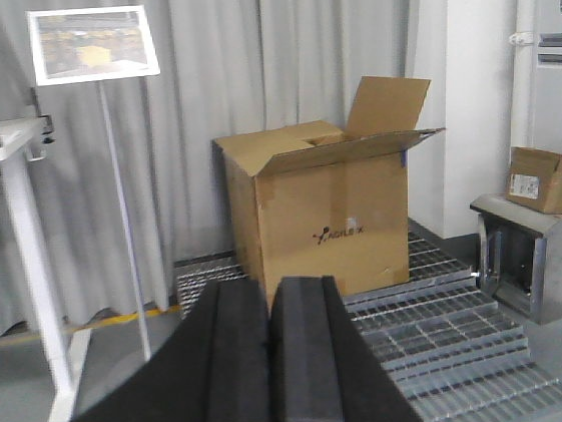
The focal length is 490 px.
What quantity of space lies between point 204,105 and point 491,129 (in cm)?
117.7

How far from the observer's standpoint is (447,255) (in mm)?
1814

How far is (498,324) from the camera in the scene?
5.078 feet

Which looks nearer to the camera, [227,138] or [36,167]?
[36,167]

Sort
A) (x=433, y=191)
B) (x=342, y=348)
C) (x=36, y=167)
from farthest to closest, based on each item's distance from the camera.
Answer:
(x=433, y=191), (x=36, y=167), (x=342, y=348)

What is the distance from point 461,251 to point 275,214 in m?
1.081

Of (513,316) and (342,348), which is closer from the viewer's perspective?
(342,348)

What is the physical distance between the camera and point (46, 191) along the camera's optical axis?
1.756 meters

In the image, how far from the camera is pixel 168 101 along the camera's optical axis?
72.88 inches

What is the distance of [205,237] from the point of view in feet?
6.801

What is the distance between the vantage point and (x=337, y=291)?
108 millimetres

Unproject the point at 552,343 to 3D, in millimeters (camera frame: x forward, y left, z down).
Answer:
(1656, -878, 427)

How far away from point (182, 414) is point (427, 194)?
7.467 feet

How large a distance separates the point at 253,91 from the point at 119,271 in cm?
87.6

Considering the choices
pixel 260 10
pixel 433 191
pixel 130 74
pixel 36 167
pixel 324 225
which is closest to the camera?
pixel 130 74

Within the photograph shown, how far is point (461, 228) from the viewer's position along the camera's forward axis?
2.188 meters

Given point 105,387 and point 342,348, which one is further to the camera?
point 105,387

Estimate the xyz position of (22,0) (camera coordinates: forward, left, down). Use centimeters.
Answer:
(158.8, 85.2, -69.4)

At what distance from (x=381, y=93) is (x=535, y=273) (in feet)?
2.603

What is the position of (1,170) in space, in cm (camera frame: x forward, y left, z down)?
(130.0, 74.2, -10.7)

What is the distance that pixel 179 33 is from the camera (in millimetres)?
1783

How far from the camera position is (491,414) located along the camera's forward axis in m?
1.375

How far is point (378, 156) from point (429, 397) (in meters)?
0.696
